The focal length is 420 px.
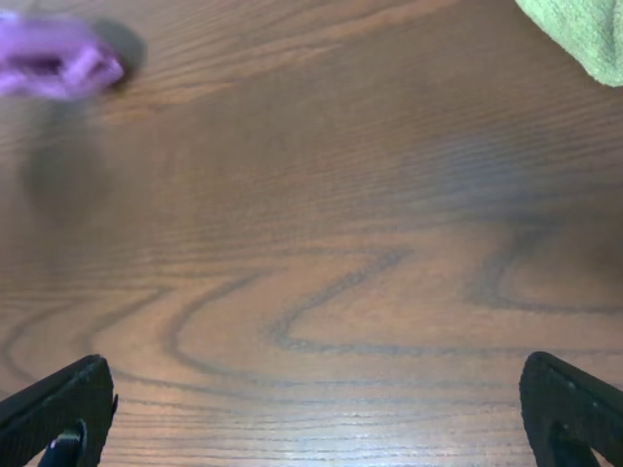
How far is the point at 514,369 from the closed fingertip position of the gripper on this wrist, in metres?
0.182

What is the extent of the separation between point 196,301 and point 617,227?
11.14 inches

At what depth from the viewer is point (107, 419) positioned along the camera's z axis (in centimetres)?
9.6

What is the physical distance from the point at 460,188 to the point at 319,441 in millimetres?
184

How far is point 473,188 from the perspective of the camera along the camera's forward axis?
0.878 ft

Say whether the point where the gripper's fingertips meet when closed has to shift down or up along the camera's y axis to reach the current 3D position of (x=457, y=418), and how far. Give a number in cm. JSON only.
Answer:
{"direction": "down", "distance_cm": 7.0}

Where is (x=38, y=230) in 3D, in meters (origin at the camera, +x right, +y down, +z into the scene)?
(-0.284, -0.003, 0.434)

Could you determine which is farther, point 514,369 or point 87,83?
point 87,83

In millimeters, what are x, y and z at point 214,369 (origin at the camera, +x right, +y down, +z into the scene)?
(-71, 99, 308)

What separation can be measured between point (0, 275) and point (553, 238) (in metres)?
0.510

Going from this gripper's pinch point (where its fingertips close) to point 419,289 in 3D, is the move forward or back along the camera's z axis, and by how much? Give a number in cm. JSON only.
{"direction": "forward", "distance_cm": 17.0}

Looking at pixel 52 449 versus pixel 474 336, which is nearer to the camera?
pixel 52 449

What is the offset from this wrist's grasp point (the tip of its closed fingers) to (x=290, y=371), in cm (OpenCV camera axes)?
(-1.4, 5.9, 18.9)

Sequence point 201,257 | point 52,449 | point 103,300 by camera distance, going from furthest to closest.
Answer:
point 103,300, point 201,257, point 52,449

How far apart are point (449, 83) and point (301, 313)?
0.191 m

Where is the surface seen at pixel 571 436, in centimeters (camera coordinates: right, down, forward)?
(4.7, 3.6, 7.5)

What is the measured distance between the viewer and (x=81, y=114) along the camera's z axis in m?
0.461

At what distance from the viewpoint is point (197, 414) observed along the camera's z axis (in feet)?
0.996

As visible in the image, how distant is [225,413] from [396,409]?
12.2cm

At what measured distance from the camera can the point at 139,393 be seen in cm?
32.9

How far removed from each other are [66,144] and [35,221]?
0.291ft

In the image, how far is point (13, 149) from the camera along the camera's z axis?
0.496m

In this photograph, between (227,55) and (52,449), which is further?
(227,55)

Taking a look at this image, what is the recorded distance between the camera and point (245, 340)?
30.4 cm

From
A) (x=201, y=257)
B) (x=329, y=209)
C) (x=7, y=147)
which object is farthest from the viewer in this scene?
(x=7, y=147)

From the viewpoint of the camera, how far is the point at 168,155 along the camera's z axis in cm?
38.7

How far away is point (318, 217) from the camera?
1.007 feet
